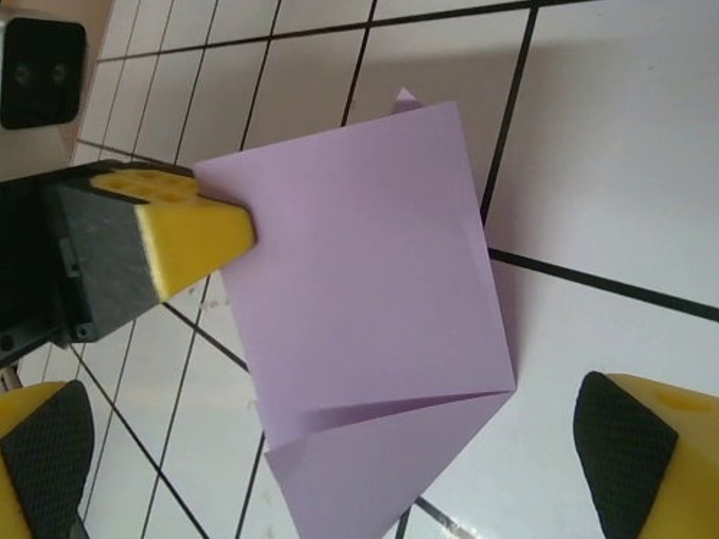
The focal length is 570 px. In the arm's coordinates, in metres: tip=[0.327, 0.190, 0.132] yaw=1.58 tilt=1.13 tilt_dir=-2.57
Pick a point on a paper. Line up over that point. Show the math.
Paper: pixel (365, 297)
Going straight down, the gripper lands at: (643, 416)
Offset right in the picture ≈ -0.065 m
Offset up in the picture ≈ 0.042 m
Picture right, in the arm's axes = (cos(yaw), sin(yaw)) = (cos(1.58), sin(1.58)) = (-0.009, 1.000)
Picture up, in the arm's axes = (-sin(yaw), cos(yaw)) = (-1.000, -0.009)
Move = offset right × picture right + offset up × picture up = -0.065 × (-0.009, 1.000) + 0.042 × (-1.000, -0.009) = (-0.041, -0.065) m
Goal = tip + move = (0.327, 0.190) + (-0.041, -0.065) = (0.286, 0.125) m
Distance to move = √((-0.041)² + (-0.065)²) = 0.077 m
Lined up before moving (within 0.02 m)? 0.077 ≥ 0.02, so no
